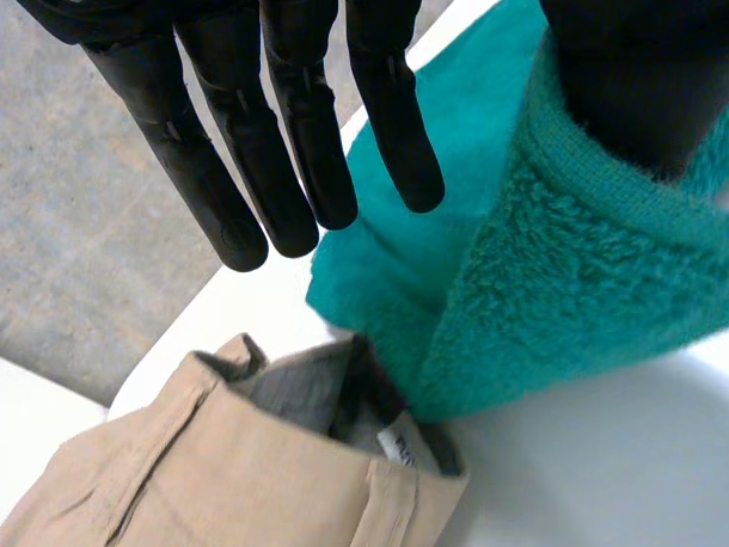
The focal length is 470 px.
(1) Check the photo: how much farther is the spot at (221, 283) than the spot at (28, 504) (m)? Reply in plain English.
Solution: Around 0.257 m, I think.
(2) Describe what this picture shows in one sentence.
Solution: A black robotic hand is over a white surface holding a fluffy teal cloth and a beige fabric item with a dark grey lining, with a grey floor beyond.
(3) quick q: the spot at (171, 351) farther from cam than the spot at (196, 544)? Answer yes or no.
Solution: Yes.
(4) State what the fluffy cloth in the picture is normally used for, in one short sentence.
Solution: It looks like a towel, which is normally used for drying or wiping things.
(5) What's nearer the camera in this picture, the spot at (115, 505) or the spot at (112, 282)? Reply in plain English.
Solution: It's the spot at (115, 505).
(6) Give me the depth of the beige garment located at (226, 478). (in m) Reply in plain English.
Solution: Approximately 0.124 m.
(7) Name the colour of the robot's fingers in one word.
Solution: Black
